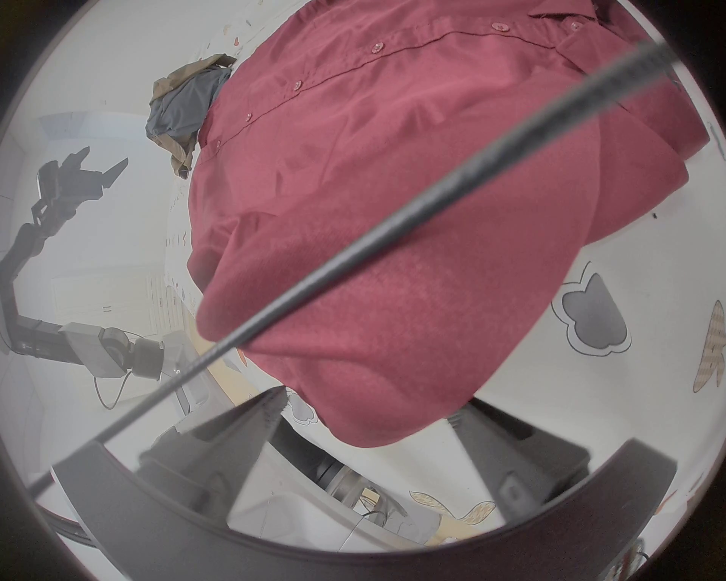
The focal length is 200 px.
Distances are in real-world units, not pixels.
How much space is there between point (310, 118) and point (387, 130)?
86mm

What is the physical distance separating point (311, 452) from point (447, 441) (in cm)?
19.4

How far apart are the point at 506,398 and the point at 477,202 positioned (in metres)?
0.10

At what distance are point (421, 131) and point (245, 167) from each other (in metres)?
0.20

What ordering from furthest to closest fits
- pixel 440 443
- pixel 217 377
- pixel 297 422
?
pixel 217 377 → pixel 297 422 → pixel 440 443

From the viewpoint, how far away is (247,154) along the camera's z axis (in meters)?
0.18

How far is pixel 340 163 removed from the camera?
0.11 meters

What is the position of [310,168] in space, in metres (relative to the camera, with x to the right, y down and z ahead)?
(-0.039, -0.091, 0.129)

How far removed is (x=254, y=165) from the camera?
0.566 feet

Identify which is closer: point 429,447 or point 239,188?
point 429,447

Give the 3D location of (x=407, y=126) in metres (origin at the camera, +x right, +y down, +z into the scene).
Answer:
(0.024, -0.087, 0.084)

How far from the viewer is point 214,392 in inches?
8.83

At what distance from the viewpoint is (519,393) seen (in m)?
0.08

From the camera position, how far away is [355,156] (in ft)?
0.34

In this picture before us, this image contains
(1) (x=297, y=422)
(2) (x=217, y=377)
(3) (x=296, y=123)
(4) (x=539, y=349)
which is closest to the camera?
(4) (x=539, y=349)

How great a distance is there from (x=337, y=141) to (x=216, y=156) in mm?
295

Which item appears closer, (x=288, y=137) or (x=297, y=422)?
(x=288, y=137)

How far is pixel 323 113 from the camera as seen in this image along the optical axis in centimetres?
11.9

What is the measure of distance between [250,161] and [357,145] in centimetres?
15.8

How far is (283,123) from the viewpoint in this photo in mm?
146

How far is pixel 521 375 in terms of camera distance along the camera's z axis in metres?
0.08

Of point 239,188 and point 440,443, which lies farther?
point 239,188

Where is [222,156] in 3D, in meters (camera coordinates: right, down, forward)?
(-0.217, -0.208, 0.225)
